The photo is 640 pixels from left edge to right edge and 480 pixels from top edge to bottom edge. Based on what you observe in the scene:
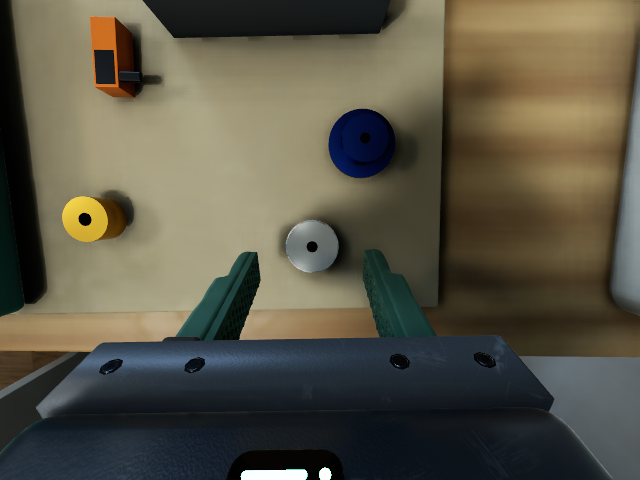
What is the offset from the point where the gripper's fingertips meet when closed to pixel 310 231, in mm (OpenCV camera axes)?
(-1, -21, 28)

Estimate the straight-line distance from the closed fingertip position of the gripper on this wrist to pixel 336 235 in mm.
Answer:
44

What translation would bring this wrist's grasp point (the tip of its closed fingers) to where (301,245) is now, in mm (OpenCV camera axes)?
(-8, -11, 29)

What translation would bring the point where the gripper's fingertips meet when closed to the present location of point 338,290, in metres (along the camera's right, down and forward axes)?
(0.019, 0.023, 0.041)

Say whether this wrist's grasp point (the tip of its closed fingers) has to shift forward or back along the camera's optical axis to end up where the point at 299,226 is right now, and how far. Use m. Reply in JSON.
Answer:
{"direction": "forward", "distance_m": 0.028}

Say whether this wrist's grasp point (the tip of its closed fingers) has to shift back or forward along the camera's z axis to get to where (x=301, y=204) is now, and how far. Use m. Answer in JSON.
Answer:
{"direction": "forward", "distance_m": 0.034}

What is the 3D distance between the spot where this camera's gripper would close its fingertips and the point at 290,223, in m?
0.047

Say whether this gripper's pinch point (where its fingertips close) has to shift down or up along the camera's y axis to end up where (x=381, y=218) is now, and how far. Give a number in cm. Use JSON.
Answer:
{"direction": "up", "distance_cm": 3.1}

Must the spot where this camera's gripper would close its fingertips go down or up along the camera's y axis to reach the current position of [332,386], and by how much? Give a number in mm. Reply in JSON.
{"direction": "down", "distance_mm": 18}

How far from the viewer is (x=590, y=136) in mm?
200

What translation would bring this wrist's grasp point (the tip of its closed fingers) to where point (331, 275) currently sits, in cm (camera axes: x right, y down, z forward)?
(1.4, 1.1, 3.9)

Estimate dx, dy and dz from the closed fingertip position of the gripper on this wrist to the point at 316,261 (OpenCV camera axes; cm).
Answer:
(0.3, 0.0, 3.0)

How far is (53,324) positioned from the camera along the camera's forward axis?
215mm

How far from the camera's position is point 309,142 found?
19.3cm

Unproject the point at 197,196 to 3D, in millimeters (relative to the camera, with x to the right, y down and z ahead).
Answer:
(-88, -31, 196)

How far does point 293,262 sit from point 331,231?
0.114ft

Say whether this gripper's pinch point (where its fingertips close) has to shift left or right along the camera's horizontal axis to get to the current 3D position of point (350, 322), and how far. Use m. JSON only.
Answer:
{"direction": "right", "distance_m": 0.029}

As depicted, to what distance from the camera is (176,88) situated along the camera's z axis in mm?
189

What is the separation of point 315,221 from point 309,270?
35 mm

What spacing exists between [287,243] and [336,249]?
0.114 feet
